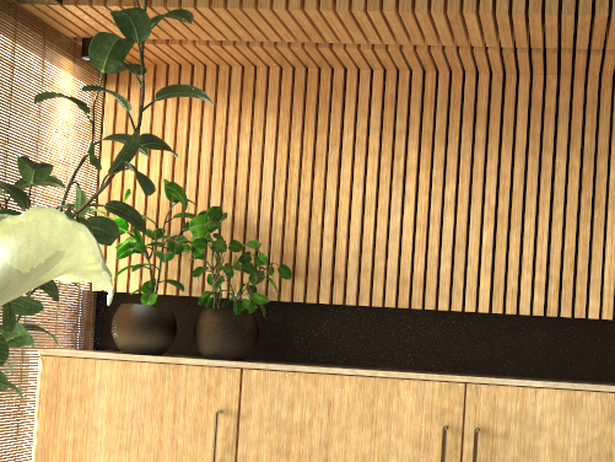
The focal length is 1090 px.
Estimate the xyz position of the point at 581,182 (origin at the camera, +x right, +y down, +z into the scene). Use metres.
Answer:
(1.65, -0.30, 6.49)

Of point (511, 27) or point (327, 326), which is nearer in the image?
point (511, 27)

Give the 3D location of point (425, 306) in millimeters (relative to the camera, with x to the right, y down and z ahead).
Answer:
(698, 446, 6416)

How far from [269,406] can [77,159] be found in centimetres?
194

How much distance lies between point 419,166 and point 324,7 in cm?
148

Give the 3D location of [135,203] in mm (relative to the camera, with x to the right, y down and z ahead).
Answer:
(-1054, -164, 6895)

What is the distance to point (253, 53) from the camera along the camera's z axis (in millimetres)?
6517

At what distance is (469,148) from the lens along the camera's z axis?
6.47 meters

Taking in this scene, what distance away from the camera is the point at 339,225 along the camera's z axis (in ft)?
21.6

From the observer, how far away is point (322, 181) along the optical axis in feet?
21.8

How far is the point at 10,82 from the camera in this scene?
233 inches

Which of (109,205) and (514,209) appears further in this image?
(514,209)

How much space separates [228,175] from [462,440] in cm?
222

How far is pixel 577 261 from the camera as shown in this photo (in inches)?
254

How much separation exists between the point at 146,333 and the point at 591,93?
9.60 ft

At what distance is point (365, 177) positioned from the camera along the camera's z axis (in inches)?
262

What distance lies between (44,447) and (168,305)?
124cm

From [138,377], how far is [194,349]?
0.83 metres

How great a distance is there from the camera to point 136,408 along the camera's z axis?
611 centimetres

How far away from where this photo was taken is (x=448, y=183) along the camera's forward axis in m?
6.47

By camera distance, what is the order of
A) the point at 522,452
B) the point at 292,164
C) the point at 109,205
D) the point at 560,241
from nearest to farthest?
the point at 109,205, the point at 522,452, the point at 560,241, the point at 292,164

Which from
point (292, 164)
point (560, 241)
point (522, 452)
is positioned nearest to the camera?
point (522, 452)
